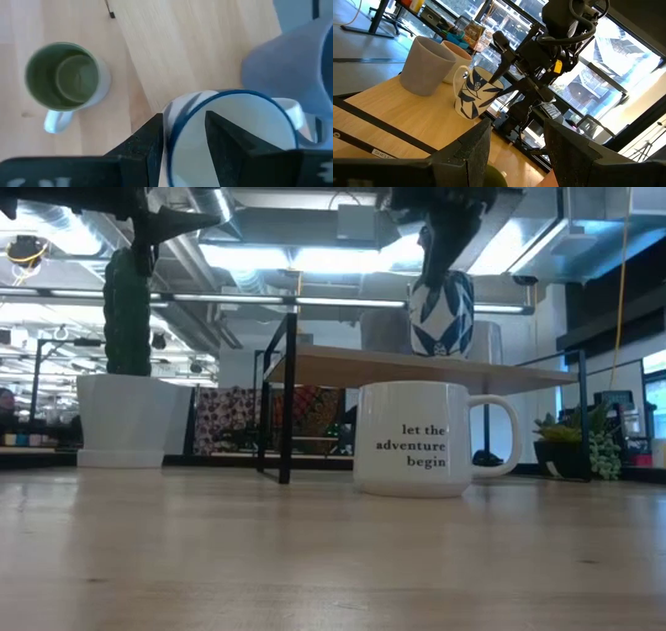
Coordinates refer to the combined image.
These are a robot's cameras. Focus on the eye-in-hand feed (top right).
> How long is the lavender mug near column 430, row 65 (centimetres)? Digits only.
11.8
